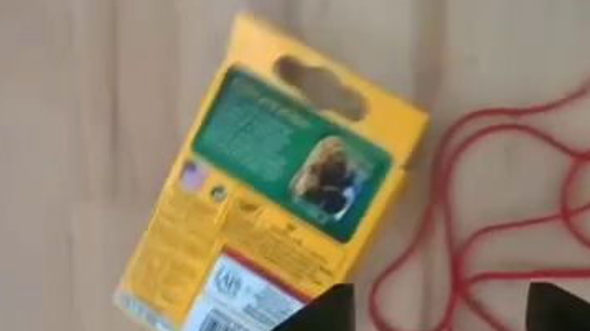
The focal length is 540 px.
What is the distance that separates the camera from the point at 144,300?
0.20 m

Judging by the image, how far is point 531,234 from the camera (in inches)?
6.22

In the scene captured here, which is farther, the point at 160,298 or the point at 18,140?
the point at 18,140

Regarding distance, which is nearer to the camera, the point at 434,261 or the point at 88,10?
the point at 434,261

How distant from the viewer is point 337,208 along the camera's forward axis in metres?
0.17

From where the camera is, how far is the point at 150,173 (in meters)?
0.21

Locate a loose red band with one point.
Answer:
(584, 211)

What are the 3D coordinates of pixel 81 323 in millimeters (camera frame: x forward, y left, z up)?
(220, 82, -63)

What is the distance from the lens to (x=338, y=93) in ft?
0.55

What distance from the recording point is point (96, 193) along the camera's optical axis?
21.5 centimetres

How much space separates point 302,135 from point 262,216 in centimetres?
3.0

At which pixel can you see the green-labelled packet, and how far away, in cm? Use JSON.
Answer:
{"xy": [272, 193], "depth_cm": 17.8}

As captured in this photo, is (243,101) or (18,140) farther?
(18,140)

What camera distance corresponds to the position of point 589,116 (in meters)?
0.15

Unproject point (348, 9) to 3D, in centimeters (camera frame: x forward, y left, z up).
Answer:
(17.8, -1.8, 5.1)

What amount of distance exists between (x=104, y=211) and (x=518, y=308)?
155 mm

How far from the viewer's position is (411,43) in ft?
0.56

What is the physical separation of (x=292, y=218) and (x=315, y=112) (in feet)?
0.11

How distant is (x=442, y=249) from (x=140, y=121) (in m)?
0.12
